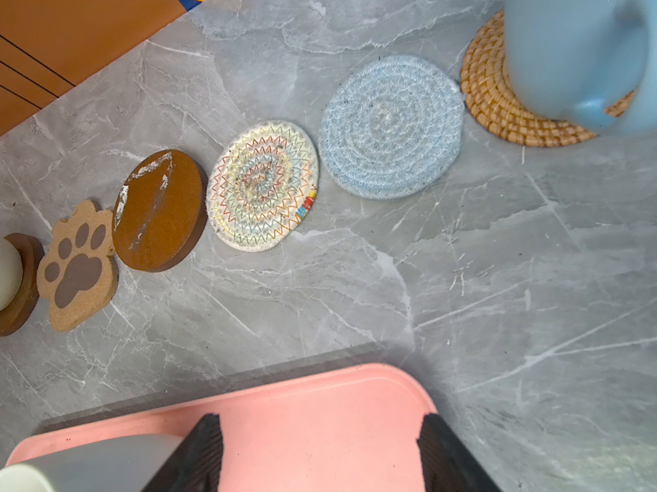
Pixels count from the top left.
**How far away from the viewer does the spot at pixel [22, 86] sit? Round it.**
It's 43 centimeters away.

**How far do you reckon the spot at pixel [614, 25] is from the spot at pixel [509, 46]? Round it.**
Estimated: 6 centimeters.

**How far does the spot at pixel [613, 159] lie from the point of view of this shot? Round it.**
Close to 18 centimeters.

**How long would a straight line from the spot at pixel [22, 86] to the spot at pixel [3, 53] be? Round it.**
Just about 5 centimeters.

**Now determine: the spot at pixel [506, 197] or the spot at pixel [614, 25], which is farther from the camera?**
The spot at pixel [506, 197] is further away.

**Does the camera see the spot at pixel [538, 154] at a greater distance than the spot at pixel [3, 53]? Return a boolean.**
False

